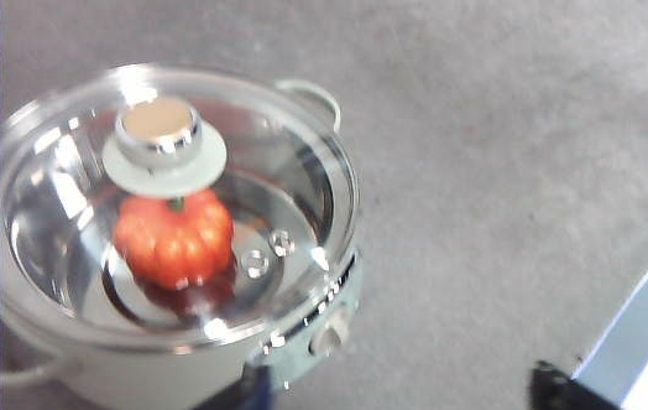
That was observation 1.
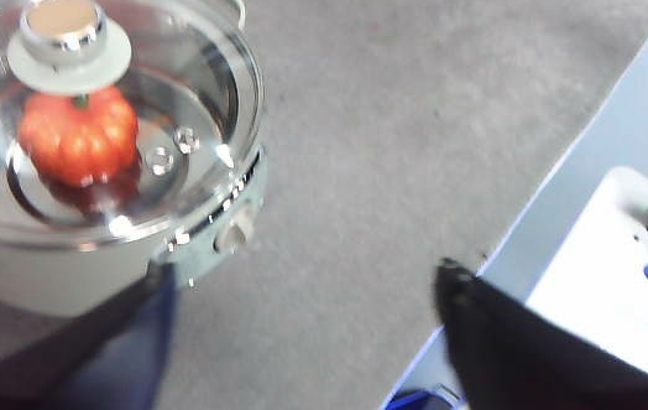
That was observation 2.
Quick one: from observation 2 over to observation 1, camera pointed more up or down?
up
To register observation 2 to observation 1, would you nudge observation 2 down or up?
down
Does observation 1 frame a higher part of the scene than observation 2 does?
yes
